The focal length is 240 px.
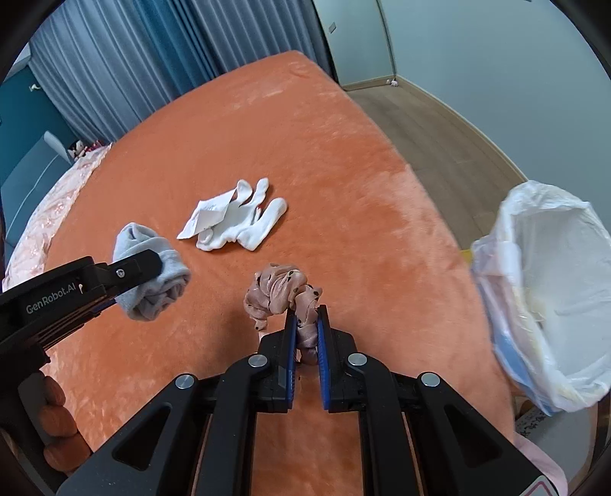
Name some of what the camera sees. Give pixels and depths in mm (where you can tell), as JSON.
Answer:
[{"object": "bin bag", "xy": [554, 298]}, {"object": "white sock", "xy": [255, 228], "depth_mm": 256}, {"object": "pink scrunchie", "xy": [278, 290], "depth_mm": 123}]

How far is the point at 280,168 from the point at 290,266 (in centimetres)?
22.7

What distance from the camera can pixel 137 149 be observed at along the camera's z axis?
701 millimetres

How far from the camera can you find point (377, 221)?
230 mm

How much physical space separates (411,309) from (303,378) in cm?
10.4

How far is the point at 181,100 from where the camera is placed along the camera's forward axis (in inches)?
37.00

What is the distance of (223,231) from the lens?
0.840ft

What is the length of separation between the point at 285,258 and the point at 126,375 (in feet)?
0.85

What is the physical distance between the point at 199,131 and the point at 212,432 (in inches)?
26.00

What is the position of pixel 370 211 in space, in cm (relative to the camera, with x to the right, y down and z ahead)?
(6.7, -4.7, 23.9)

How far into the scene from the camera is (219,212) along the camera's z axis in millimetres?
245

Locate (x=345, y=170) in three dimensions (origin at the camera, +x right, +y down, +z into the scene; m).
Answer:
(0.049, -0.107, 0.281)

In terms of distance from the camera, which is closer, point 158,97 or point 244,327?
point 244,327

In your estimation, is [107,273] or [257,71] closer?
[107,273]

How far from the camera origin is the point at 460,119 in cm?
95.5

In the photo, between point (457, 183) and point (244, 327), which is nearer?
point (244, 327)

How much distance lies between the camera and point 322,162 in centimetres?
30.0

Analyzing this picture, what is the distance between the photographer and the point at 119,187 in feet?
1.77
